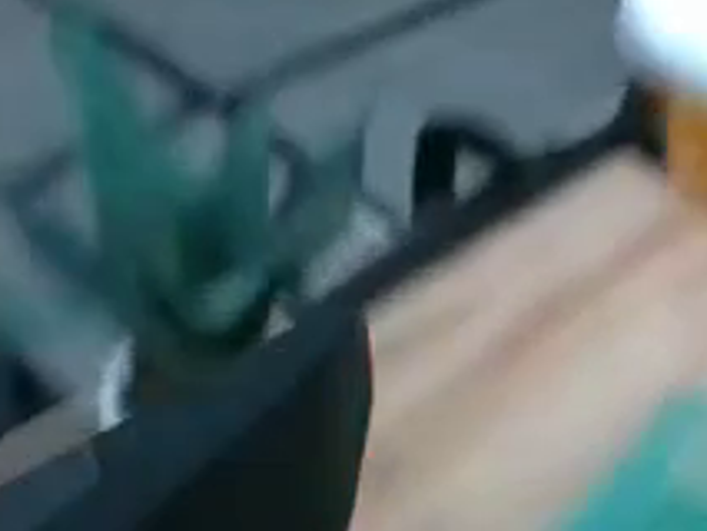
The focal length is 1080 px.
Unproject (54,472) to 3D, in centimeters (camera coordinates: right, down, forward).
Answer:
(-1.9, 1.3, 7.7)

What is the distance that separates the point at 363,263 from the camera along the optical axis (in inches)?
27.13

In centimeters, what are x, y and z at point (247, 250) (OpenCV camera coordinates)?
(-4.3, -0.7, 48.2)

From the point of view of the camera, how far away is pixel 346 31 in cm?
276.8

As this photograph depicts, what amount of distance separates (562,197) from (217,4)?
2.267 meters

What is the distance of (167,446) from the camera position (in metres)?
0.079

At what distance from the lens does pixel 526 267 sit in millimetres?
708

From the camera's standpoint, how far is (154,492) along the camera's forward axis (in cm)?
7.3

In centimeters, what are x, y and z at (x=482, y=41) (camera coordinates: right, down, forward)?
(33.1, -57.2, 270.7)

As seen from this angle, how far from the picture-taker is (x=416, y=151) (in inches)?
31.07

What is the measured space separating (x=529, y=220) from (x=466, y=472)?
0.225 metres

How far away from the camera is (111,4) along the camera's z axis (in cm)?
288.6

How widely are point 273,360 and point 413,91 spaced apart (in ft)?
8.096

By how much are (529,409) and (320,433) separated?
53.3 centimetres

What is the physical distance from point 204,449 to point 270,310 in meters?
0.383

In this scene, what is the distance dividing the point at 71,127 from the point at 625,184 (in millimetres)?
1874

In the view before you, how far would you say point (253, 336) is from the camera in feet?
1.509

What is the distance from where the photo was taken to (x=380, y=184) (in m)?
2.248
